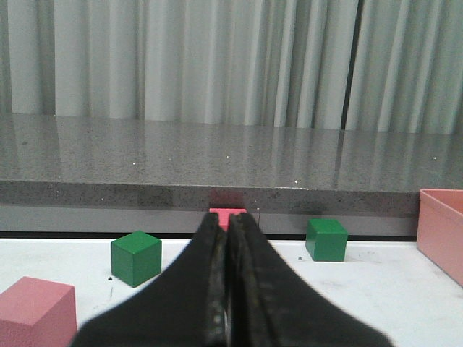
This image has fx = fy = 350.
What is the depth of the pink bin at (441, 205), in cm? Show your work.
Real size: about 12.9 cm
Edges: (440, 189), (440, 267)
Size in the image = 267 - 189 = 78 px
Depth = focal length * real size / size in the image = 350 * 12.9 / 78 = 57.9 cm
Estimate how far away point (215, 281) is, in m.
0.077
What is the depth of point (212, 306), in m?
0.065
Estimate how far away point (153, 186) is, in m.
0.564
